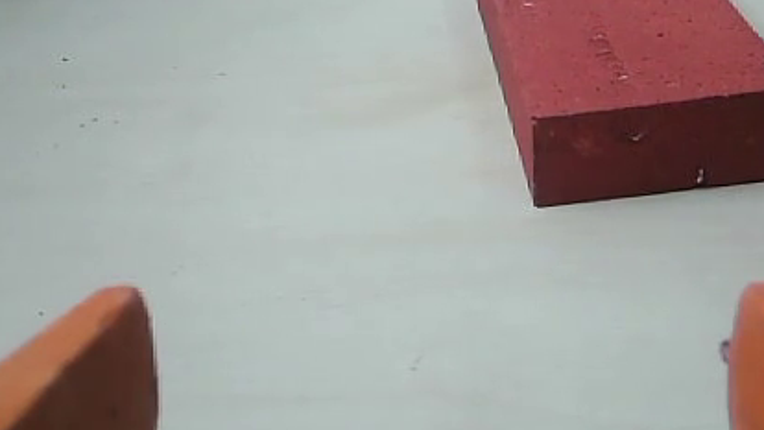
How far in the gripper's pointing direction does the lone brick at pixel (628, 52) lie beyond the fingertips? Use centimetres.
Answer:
about 32.0 cm
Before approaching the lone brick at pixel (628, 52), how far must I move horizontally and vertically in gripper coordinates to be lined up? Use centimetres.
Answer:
9.4 cm to the right, 5.4 cm down
